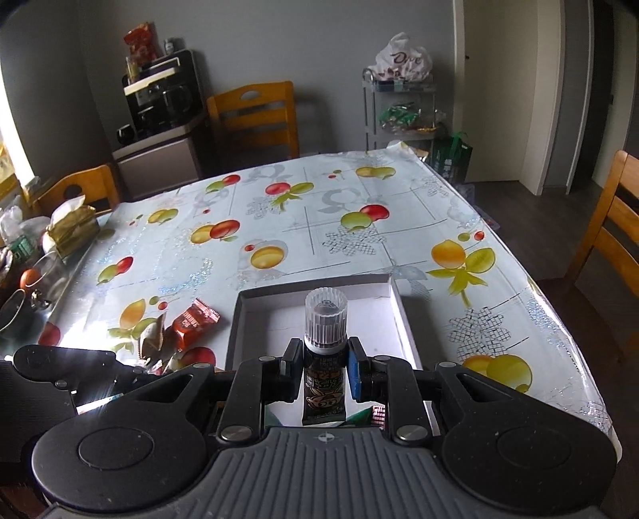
From where the camera stands, is the dark brown tube at pixel (322, 395) or the tissue pack at pixel (72, 223) closer? The dark brown tube
I'd like to know which is nearer the camera: the fruit-print cloth at pixel (279, 223) or the white box at pixel (399, 319). The white box
how far away is point (526, 220) from the camera in this shot About 166.2 cm
Estimate how far from the lens point (151, 195) is. About 120.0 cm
how far between the white box at pixel (399, 319) and the fruit-print cloth at pixel (279, 223) About 30.1 cm
Less than 60 cm between the lens and point (159, 313)? Yes or no? Yes
